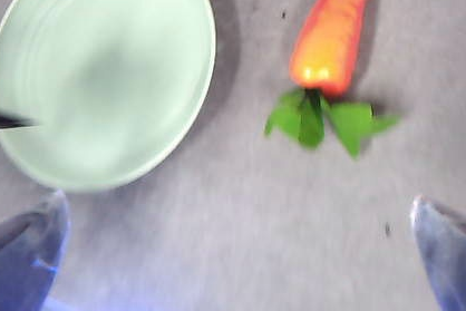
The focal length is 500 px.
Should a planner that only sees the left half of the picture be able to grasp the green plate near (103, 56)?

Yes.

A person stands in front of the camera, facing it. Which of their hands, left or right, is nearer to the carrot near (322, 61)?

Left.

